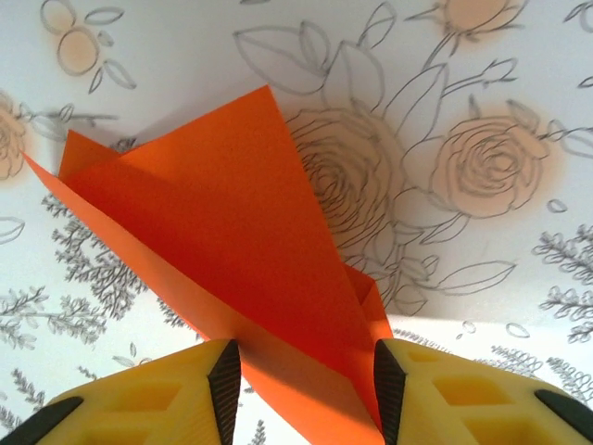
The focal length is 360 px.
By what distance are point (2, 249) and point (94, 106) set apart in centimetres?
6.3

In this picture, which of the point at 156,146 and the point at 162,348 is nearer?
the point at 156,146

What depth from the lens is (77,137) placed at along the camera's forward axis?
0.345 ft

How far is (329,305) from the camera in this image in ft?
0.314

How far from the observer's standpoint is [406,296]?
0.105 meters

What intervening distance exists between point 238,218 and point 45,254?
0.074 metres

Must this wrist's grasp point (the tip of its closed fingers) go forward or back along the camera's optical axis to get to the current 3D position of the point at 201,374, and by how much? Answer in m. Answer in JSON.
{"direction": "back", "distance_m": 0.022}

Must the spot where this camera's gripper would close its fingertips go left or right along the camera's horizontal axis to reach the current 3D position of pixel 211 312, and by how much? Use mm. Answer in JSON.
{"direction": "left", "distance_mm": 27}

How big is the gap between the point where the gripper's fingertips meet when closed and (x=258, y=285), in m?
0.022

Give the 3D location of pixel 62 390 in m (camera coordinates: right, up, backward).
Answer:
(-0.090, -0.063, -0.135)

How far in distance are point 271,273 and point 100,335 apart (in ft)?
0.241

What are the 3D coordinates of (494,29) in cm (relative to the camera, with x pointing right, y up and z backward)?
(4.5, 4.5, -8.3)

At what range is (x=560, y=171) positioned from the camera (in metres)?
0.090

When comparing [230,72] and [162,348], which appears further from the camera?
[162,348]

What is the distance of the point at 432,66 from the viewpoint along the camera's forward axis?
87 millimetres

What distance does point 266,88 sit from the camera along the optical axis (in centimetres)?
8.5

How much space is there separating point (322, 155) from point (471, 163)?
1.50 inches

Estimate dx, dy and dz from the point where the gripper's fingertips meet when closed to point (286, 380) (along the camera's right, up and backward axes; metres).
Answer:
(-0.006, -0.011, -0.011)

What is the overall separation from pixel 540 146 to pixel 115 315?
5.38 inches

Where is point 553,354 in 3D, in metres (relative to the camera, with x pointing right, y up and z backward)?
(0.073, -0.038, -0.103)

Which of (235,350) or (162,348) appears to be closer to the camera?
(235,350)

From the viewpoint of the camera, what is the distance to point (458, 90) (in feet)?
0.289

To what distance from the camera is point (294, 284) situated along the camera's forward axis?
0.096 metres

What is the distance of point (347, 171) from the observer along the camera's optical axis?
9.7 centimetres

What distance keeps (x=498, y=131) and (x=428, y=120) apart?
17 millimetres
